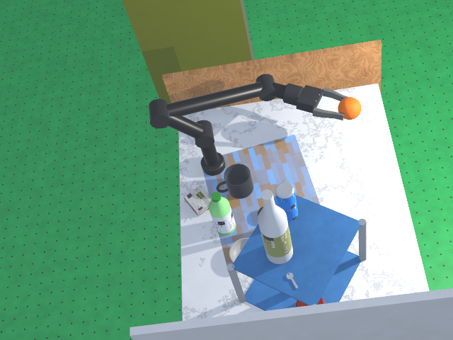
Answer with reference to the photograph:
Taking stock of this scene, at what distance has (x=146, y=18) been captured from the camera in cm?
303.0

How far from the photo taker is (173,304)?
2.979 metres

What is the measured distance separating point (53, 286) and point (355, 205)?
1.567 meters

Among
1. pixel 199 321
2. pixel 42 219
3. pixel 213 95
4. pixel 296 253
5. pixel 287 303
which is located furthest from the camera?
pixel 42 219

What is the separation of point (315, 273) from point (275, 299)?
10.03 inches

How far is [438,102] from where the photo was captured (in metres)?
3.354

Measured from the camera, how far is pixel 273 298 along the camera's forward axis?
2084mm

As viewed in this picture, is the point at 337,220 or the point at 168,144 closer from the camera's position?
the point at 337,220

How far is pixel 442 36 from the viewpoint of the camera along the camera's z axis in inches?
141.37

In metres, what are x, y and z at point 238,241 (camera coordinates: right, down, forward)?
(0.037, 0.230, 2.195)

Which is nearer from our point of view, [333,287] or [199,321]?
[199,321]

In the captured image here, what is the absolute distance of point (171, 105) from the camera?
7.044ft

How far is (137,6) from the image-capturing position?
2972 millimetres

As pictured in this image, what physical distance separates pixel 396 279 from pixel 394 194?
302 millimetres

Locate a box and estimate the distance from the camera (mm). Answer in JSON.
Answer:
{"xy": [198, 200], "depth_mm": 2304}

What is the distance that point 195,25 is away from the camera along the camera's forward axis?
307.6 cm

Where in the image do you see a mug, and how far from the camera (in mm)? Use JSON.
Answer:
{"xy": [237, 181], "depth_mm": 2352}

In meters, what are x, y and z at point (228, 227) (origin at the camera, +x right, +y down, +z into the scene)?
(0.008, 0.186, 2.210)

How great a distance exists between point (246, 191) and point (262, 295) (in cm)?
37.1
